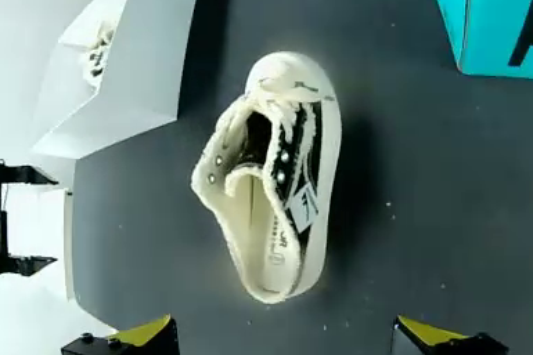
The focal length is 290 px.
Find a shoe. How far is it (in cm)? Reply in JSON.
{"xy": [270, 178], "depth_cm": 21.1}
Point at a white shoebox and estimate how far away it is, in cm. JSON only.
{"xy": [118, 61], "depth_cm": 29.1}
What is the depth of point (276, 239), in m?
0.292
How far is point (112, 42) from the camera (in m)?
0.276
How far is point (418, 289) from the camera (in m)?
0.255
